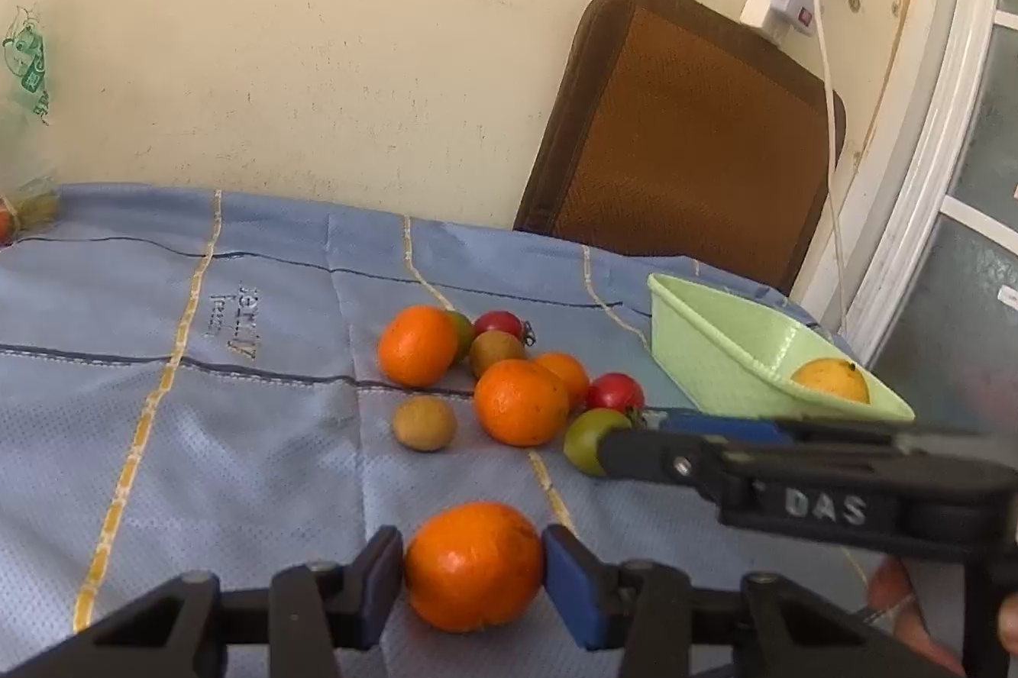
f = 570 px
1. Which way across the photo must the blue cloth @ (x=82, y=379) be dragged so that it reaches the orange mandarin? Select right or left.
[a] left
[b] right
b
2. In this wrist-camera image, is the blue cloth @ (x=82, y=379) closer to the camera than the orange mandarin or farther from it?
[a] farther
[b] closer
a
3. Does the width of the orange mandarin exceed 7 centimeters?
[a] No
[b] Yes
a
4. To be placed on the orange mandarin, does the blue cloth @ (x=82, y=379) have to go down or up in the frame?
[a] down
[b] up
a
